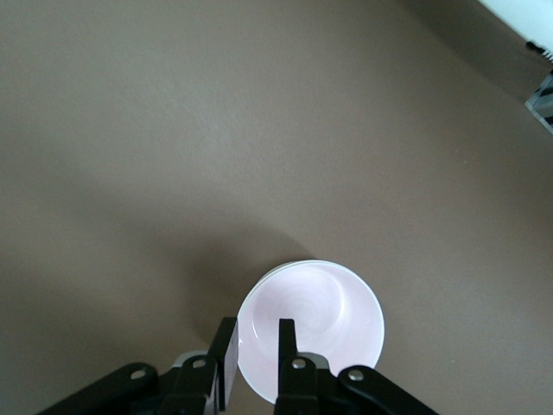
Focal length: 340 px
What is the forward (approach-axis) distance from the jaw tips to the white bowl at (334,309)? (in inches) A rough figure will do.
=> 5 inches
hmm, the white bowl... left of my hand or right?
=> right
